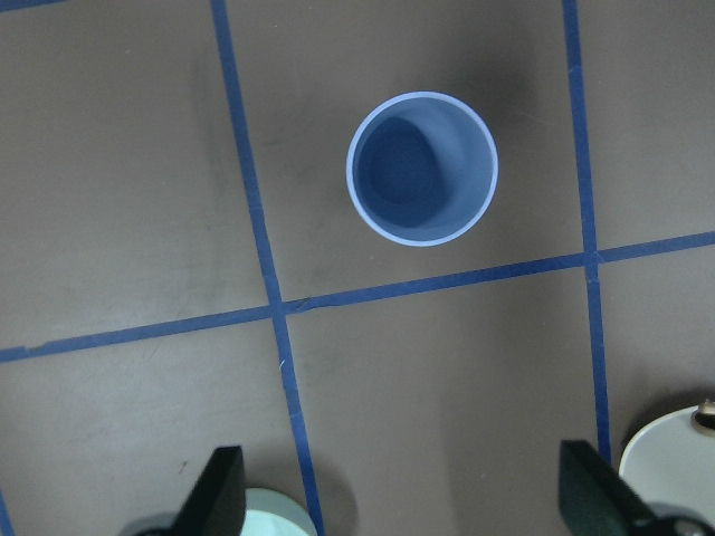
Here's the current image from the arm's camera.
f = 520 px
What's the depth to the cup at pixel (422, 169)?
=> 365 mm
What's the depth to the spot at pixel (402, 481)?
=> 411 mm
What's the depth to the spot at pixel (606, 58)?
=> 359 mm
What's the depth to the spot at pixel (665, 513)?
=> 416 mm
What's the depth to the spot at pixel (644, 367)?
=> 400 mm
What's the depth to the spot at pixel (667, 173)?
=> 374 mm
